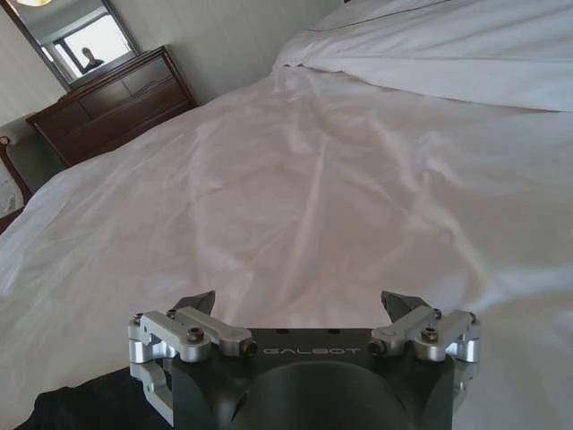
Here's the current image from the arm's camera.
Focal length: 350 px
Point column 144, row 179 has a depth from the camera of 0.80 metres.
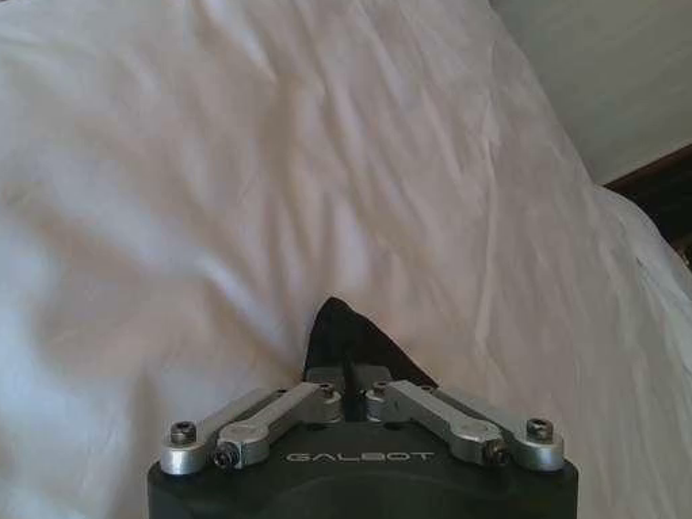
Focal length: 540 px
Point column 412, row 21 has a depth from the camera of 0.63 metres.
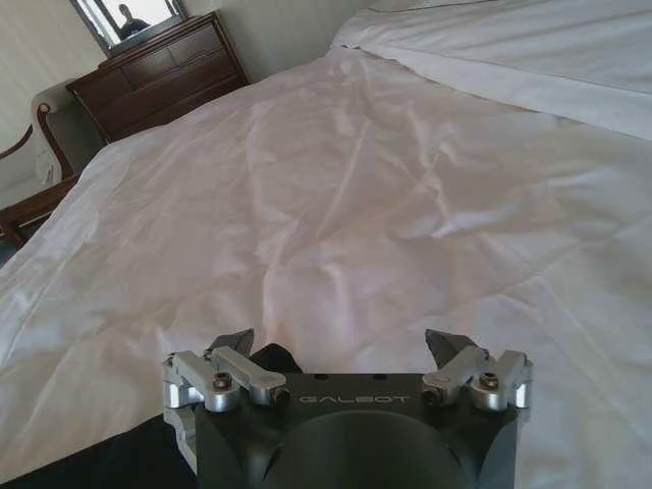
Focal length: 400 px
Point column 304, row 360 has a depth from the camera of 0.37 metres.
